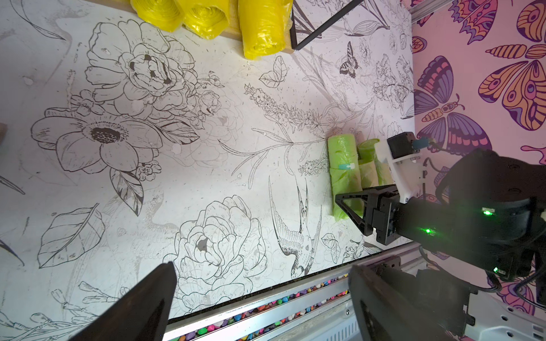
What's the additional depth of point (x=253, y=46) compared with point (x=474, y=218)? 6.8 cm.
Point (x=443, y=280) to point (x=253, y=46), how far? ~49.2 cm
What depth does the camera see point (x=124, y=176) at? It's about 19.9 cm away.
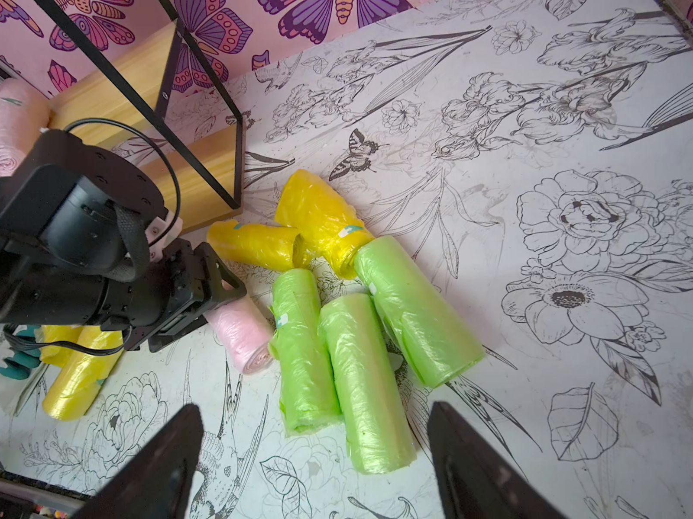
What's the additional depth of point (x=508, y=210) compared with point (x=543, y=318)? 5.0 cm.
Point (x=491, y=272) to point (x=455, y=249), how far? ~3.9 cm
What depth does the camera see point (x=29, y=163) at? It's about 14.1 cm away.
